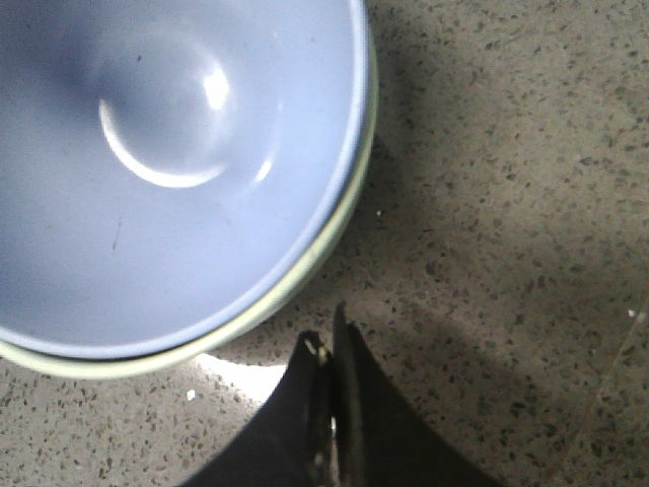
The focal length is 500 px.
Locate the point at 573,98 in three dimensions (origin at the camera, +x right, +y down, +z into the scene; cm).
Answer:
(8.2, -4.3, 16.3)

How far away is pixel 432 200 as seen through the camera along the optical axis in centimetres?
16.4

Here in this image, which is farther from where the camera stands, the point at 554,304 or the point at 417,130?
the point at 417,130

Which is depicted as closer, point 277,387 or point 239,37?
point 277,387

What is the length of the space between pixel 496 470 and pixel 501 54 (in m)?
0.132

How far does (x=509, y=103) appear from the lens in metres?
0.167

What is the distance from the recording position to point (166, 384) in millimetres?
168

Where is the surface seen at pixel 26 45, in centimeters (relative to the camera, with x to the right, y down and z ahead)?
(-9.3, -5.9, 15.9)

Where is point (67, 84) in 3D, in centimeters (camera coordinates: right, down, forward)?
(-8.5, -4.9, 16.9)

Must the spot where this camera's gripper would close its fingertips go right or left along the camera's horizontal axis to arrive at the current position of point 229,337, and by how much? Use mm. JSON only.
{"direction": "left", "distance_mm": 23}

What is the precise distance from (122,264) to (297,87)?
0.076 metres

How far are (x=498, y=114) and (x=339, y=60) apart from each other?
0.216ft

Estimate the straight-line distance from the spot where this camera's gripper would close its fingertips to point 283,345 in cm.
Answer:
4.9

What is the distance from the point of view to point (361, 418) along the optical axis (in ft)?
0.253

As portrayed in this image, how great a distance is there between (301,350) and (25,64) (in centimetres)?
13.2

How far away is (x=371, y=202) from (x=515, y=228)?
4.6cm

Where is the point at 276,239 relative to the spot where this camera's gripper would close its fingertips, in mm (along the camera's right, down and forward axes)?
(-15, -30, 13)

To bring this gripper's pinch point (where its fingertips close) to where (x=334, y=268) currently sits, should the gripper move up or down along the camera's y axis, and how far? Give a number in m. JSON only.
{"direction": "up", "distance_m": 0.020}

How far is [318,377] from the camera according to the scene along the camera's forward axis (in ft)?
0.297

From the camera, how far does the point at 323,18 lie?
0.439ft

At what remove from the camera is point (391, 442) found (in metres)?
0.070

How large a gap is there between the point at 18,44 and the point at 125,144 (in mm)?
43

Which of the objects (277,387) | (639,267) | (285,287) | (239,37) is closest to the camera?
(277,387)

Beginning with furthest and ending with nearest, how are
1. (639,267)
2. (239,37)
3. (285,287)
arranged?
1. (239,37)
2. (639,267)
3. (285,287)

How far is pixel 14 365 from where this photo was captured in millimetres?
182

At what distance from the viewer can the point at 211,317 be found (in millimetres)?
111

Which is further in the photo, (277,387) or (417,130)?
(417,130)
